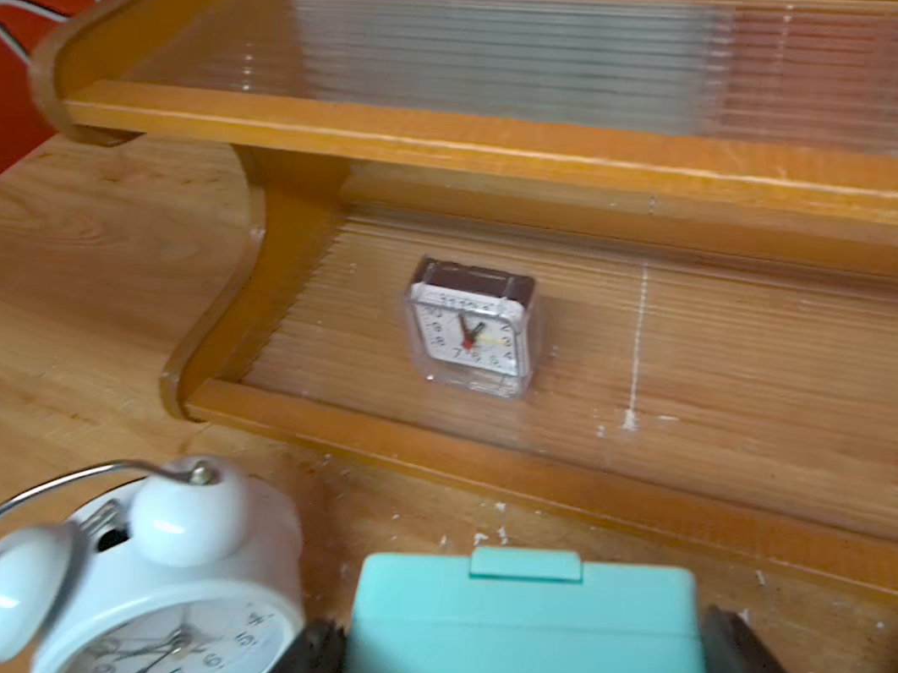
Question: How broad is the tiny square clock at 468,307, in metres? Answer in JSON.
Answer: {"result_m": 0.062}

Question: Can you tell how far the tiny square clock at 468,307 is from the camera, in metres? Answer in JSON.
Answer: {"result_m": 0.260}

